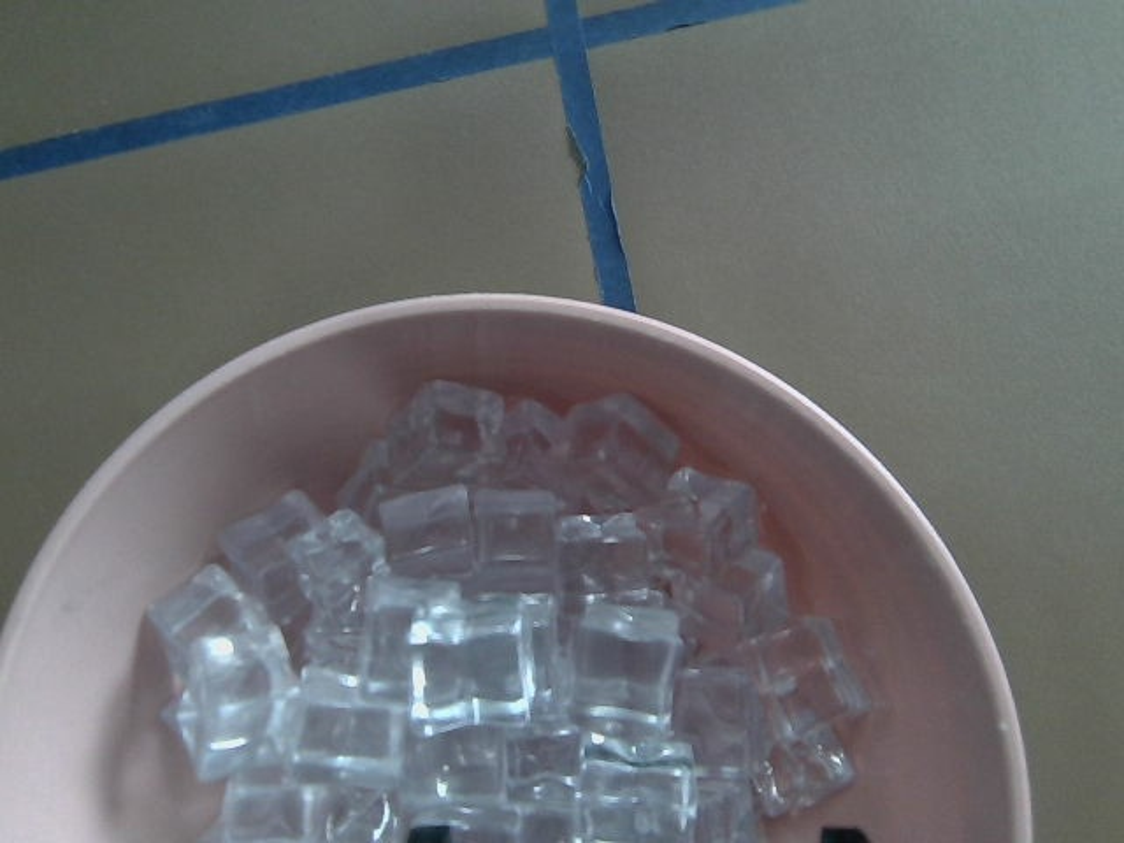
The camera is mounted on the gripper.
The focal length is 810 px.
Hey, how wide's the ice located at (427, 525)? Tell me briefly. 2.1 cm
